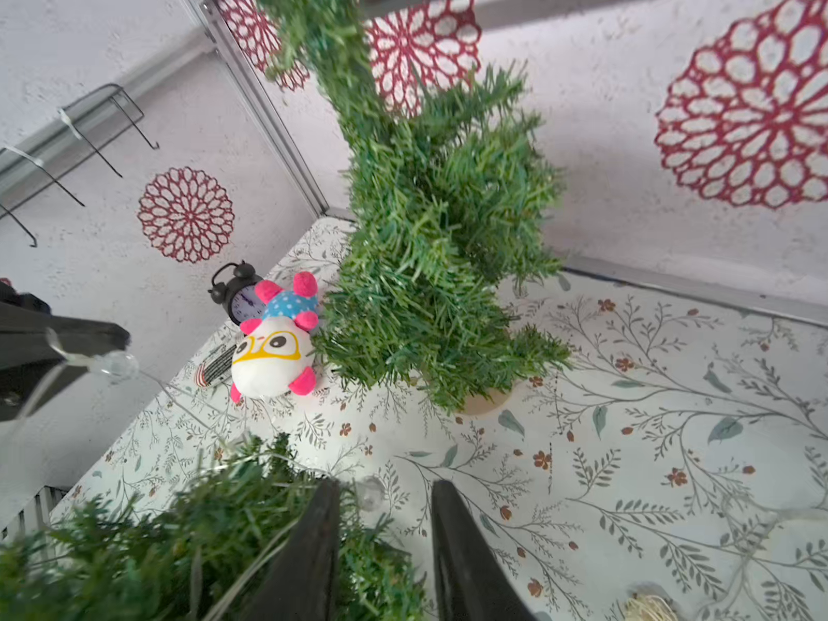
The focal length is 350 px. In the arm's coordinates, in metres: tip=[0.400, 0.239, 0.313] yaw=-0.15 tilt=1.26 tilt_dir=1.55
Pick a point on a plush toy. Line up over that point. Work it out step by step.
Plush toy: at (273, 354)
Spot straight below the gripper: (518, 614)
Error right in the image ≈ -0.256 m
Error up in the image ≈ 0.262 m
Image right, in the arm's axes = (cos(yaw), sin(yaw)) = (cos(-0.15), sin(-0.15)) = (0.989, -0.149)
Image up, in the arm's axes = (-sin(yaw), cos(yaw)) = (0.149, 0.989)
Move = error right × image right + error up × image up = -0.256 × (0.989, -0.149) + 0.262 × (0.149, 0.989) = (-0.214, 0.297) m
New position = tip + move = (0.400, 0.239) + (-0.214, 0.297) = (0.186, 0.536) m
Length of the move = √((-0.214)² + 0.297²) = 0.366 m
Lined up before the move (within 0.02 m)? 0.366 ≥ 0.02, so no
